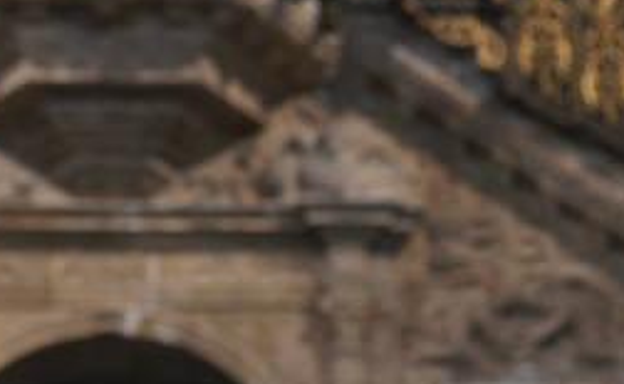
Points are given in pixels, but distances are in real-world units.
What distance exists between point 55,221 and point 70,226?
67 mm

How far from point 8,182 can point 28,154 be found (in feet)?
0.47

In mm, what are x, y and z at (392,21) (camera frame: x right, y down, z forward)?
(352, -749, 11103)

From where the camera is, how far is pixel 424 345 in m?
10.6

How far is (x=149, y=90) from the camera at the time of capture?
1044cm

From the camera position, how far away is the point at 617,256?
1087cm

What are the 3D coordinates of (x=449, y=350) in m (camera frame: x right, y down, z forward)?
(0.57, 0.66, 10.65)

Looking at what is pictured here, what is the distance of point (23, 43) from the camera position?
34.2ft

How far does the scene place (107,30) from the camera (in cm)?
1047

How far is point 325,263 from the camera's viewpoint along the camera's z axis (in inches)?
418

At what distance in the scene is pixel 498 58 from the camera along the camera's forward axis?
36.8 feet

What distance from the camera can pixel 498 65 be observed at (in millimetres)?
11168

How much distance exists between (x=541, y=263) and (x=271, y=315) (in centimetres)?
117

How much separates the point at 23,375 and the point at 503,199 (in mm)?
2230

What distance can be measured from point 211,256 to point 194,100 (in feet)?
2.24

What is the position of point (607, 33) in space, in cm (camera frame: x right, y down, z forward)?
(133, -72, 1151)

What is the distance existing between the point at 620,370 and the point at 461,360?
2.22 feet

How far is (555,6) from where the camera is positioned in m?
11.5
